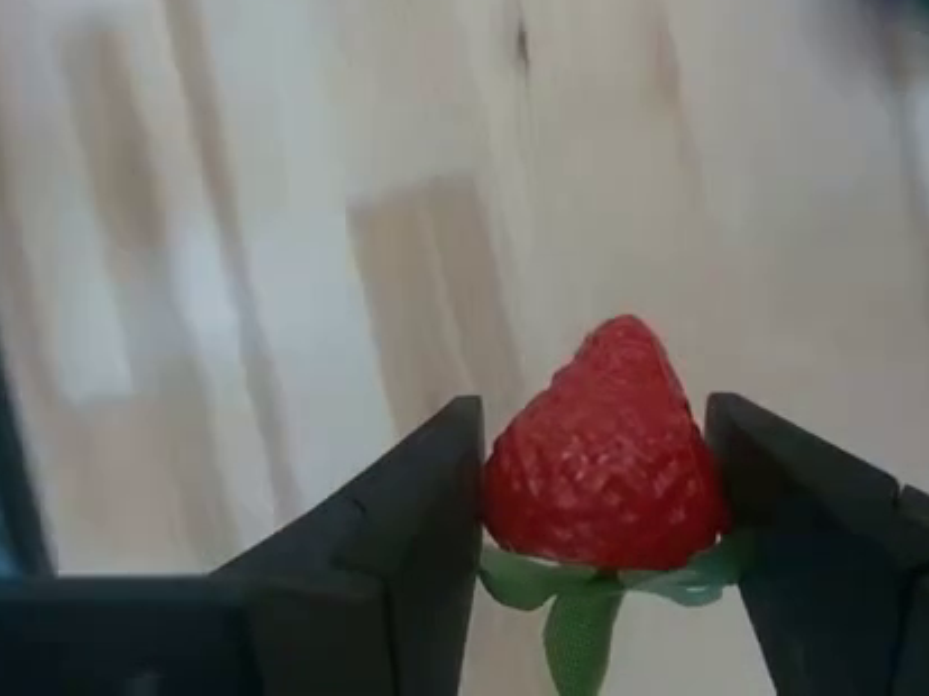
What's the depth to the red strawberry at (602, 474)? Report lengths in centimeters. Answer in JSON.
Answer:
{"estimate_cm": 9}
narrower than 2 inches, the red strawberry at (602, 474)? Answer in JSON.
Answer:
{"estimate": true}
